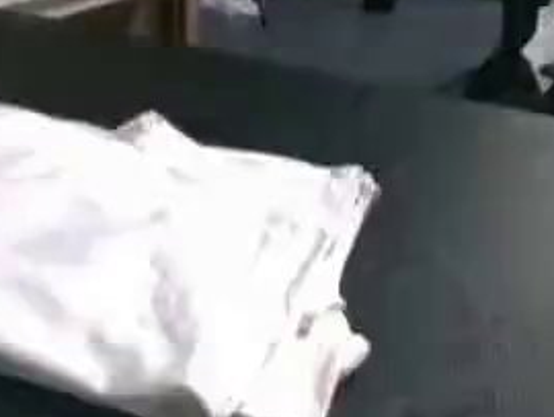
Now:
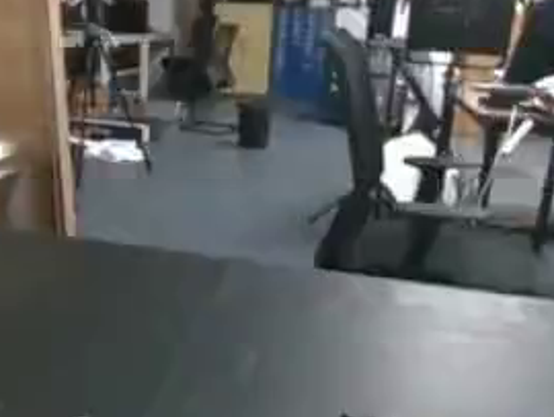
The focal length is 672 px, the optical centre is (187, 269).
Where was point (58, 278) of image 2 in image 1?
[189, 85]
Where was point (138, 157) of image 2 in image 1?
[254, 12]
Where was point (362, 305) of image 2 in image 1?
[523, 140]
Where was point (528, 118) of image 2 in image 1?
out of view
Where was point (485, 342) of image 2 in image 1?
out of view
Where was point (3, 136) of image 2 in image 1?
out of view
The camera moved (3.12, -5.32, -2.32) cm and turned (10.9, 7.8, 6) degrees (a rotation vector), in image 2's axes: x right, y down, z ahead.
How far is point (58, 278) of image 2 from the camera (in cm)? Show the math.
Same point in image 1: (189, 85)
Lens distortion: small
Without the rotation = (189, 85) rotated by (-10.9, -7.8, -6) degrees = (86, 221)
Disparity in y = 221 - 278 = -57 px
Pixels from centre = 221 - 269 = -48 px
Depth = (focal length * move down - pixels from centre * move ahead) / disparity = (672 * (-5.32) - (-48) * (-2.32)) / (-57) = (-3575.04 - 111.36) / (-57) = -3686.4 / (-57) = 64.7 cm
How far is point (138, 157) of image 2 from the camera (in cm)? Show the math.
Same point in image 1: (254, 12)
Lens distortion: small
Without the rotation = (254, 12) rotated by (-10.9, -7.8, -6) degrees = (142, 150)
Disparity in y = 150 - 157 = -7 px, too small to triangulate
Depth ~ 493.9 cm
